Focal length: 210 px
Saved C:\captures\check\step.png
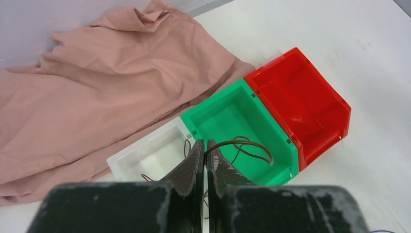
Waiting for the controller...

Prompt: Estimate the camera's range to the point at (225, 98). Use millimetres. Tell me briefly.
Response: Approximately 344 mm.

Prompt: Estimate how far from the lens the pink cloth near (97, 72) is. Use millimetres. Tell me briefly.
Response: Estimated at 381 mm.

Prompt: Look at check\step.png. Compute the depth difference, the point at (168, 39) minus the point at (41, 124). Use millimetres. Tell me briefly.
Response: That's about 102 mm.

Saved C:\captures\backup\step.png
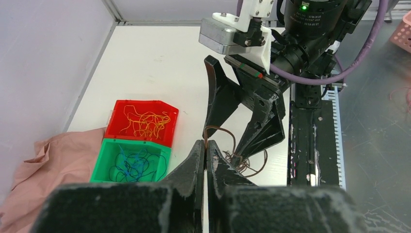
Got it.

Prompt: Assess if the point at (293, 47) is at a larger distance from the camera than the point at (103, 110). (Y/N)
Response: N

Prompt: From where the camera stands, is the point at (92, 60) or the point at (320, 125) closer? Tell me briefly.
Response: The point at (320, 125) is in front.

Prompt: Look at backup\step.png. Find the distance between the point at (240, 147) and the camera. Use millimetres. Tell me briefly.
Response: It's roughly 260 mm from the lens.

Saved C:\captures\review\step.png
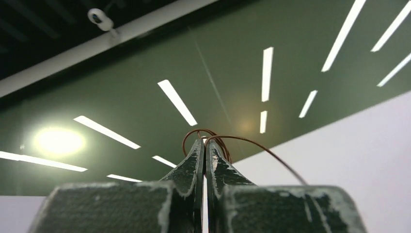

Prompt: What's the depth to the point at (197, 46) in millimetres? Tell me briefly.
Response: Maybe 1123 mm.

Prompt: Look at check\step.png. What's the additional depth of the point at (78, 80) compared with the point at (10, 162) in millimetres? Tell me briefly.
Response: The point at (78, 80) is farther by 77 mm.

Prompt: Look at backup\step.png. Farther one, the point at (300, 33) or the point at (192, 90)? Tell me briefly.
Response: The point at (192, 90).

